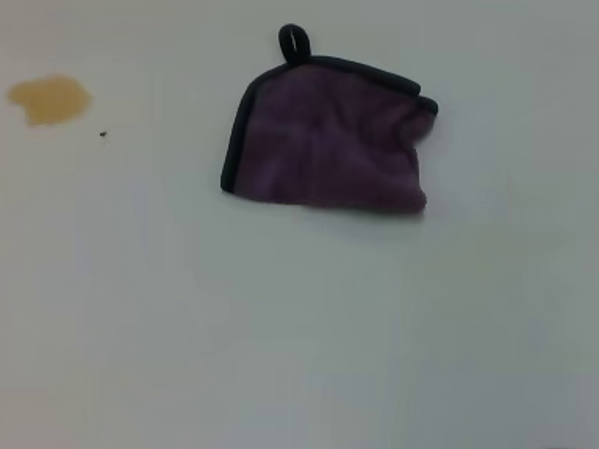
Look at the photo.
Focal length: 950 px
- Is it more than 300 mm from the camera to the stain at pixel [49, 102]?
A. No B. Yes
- B
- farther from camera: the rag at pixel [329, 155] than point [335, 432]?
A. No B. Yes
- B
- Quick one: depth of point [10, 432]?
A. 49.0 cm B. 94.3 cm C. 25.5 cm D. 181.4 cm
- A
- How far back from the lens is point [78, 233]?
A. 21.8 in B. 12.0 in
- A
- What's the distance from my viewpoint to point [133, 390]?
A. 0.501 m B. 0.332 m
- A
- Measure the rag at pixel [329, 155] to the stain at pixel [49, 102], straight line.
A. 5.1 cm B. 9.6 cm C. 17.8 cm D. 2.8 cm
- C
